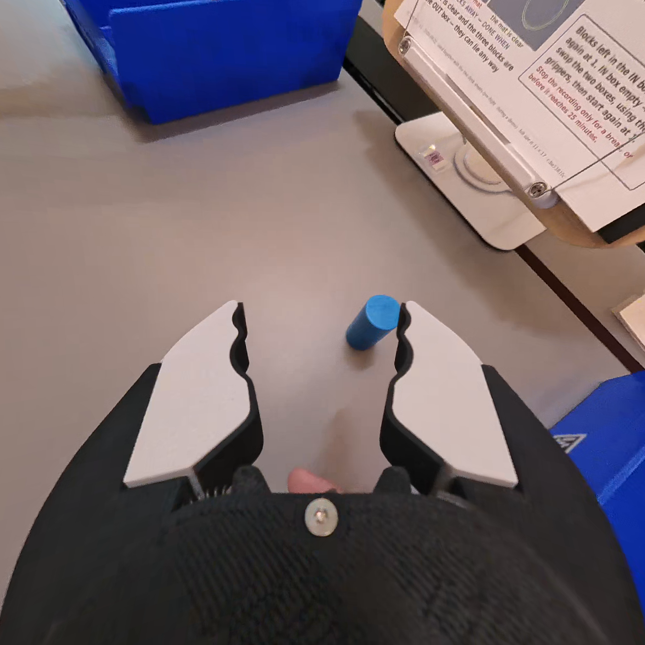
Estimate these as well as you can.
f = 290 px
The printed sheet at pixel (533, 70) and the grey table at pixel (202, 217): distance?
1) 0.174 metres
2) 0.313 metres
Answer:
2) 0.313 metres
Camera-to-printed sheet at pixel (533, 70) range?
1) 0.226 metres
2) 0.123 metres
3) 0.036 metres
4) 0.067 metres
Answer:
1) 0.226 metres
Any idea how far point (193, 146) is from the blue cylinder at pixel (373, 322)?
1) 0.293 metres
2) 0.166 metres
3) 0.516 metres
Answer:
1) 0.293 metres
